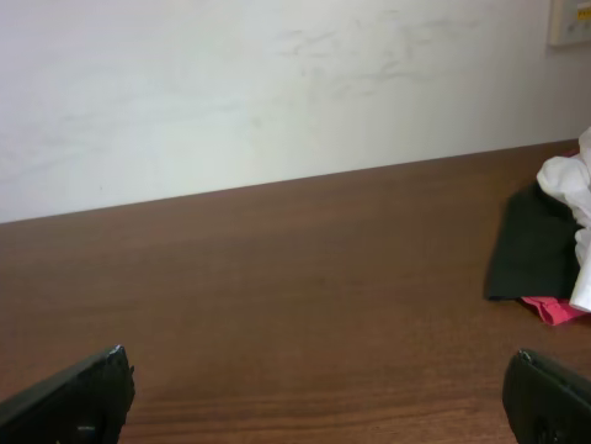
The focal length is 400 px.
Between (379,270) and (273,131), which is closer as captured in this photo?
(379,270)

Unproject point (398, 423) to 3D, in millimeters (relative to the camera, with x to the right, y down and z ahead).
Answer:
(68, 132, 258)

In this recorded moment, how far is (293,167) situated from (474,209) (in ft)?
0.931

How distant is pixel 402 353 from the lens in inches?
12.02

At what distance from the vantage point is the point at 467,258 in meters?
0.391

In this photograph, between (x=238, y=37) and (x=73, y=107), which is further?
(x=73, y=107)

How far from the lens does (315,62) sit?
0.557 metres

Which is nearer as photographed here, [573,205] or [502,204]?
[573,205]

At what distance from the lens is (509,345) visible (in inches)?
11.49

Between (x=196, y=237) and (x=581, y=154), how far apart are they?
0.484m

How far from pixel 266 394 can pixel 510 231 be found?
29.6 centimetres

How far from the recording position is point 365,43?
0.543m

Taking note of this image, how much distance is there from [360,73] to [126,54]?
32.5cm

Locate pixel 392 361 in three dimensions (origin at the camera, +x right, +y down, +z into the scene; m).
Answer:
(0.074, 0.106, 0.300)

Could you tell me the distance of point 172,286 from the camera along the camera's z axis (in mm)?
443

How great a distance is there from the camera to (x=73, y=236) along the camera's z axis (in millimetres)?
599

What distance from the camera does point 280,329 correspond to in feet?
1.159

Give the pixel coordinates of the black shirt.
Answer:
(537,242)
